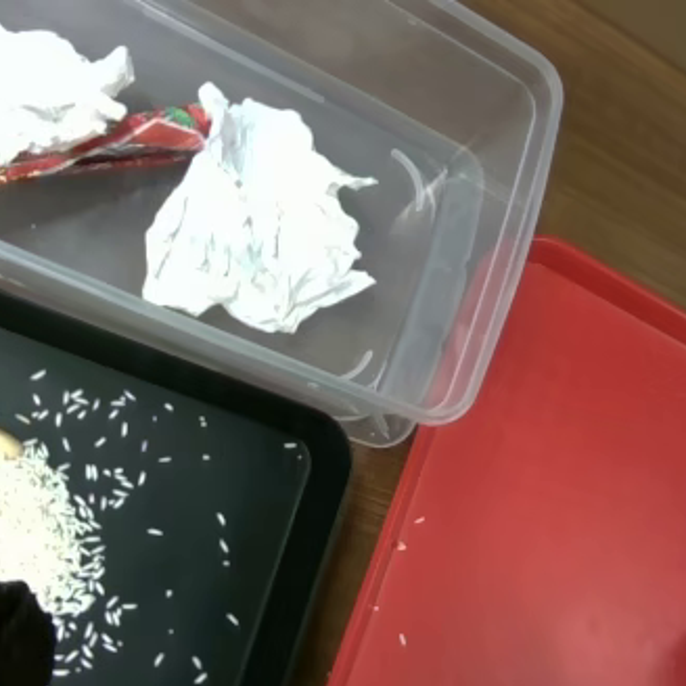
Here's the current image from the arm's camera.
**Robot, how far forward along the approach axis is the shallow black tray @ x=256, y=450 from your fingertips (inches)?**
Approximately 8.9 in

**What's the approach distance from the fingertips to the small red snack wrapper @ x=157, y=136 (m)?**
Approximately 0.272 m

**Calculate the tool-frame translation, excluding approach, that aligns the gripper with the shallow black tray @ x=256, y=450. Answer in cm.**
6.1 cm left, then 11.4 cm down

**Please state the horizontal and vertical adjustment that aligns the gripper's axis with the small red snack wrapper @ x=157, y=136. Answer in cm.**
10.5 cm left, then 3.3 cm up

